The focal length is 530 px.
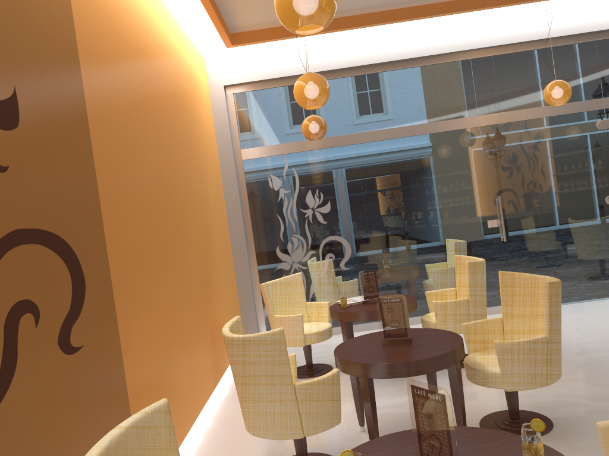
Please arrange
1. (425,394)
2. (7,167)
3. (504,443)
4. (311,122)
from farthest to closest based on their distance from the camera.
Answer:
(311,122), (7,167), (504,443), (425,394)

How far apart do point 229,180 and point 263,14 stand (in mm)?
2118

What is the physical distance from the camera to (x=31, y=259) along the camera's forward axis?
7.30 ft

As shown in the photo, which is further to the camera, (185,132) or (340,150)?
(340,150)

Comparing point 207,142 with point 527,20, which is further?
point 527,20

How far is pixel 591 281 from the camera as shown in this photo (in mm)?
6980

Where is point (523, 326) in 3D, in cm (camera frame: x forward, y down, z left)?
(385, 72, -160)

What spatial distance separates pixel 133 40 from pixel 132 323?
2.19 metres

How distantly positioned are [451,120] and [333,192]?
1820mm

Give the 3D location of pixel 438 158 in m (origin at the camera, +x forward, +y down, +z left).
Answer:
(7.00, -0.92, -1.77)

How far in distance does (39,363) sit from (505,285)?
3.14 metres

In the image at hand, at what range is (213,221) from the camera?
6081 millimetres

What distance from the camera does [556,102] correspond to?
5944 millimetres

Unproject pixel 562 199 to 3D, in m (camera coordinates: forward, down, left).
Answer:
(6.97, -0.37, -3.40)

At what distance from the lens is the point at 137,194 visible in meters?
3.65

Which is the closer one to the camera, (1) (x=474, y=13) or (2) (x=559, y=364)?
(2) (x=559, y=364)

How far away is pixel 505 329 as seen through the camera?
3.93 meters

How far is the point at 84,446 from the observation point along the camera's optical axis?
2.45 meters

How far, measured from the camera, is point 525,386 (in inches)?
130

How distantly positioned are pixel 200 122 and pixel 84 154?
336 centimetres

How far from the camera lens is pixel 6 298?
6.61 feet

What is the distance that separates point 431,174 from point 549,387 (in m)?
3.43

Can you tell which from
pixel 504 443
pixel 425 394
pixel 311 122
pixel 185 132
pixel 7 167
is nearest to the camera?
pixel 425 394
